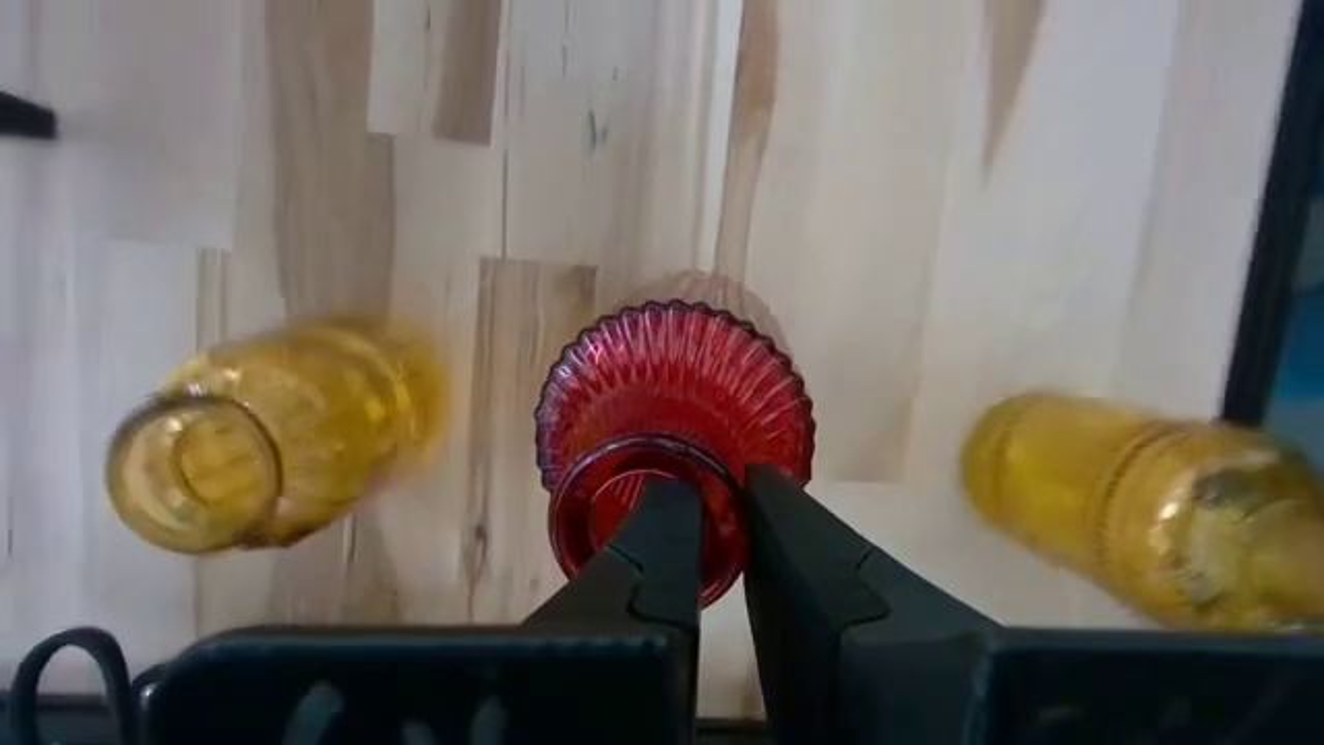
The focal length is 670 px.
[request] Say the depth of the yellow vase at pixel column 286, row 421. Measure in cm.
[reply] 15.7 cm
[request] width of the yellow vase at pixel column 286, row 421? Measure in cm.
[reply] 5.3 cm
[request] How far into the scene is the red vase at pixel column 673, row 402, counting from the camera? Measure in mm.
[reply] 124 mm
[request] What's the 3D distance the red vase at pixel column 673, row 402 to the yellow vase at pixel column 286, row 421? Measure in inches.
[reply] 3.8 in
